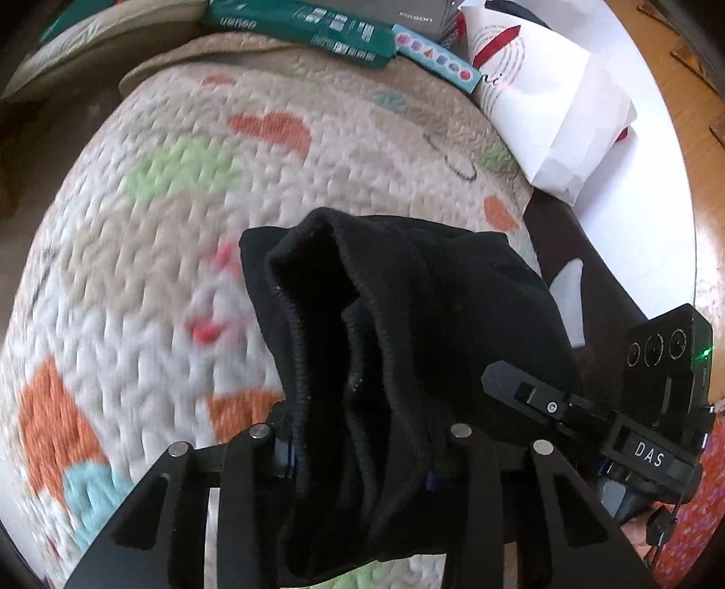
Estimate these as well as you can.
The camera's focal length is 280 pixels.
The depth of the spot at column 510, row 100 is 37.6 centimetres.
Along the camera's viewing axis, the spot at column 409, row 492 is 7.0 centimetres out.
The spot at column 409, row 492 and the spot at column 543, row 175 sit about 57.0 centimetres from each other.
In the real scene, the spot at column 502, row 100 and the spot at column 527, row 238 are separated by 29.0 centimetres, point to point.
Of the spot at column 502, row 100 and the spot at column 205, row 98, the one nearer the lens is the spot at column 205, row 98.
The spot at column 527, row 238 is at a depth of 44.7 centimetres.
